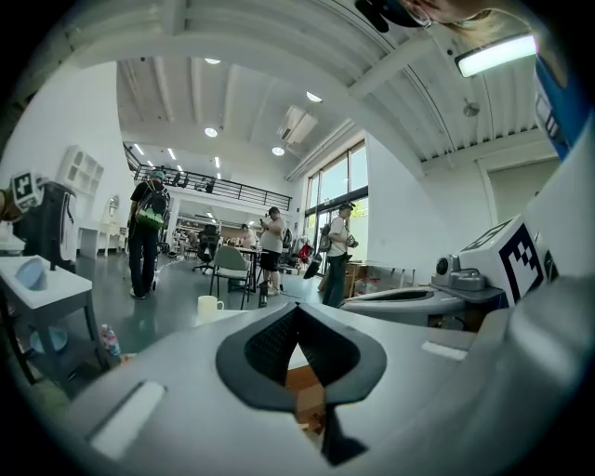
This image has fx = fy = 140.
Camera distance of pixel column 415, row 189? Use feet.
6.9 feet or so.

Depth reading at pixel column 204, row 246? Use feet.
Estimated at 9.8 feet.

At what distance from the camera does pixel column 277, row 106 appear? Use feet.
I'd estimate 13.0 feet.

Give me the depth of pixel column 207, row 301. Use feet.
Pixel column 207, row 301 sits about 1.7 feet away.

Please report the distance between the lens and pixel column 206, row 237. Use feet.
Roughly 9.7 feet.

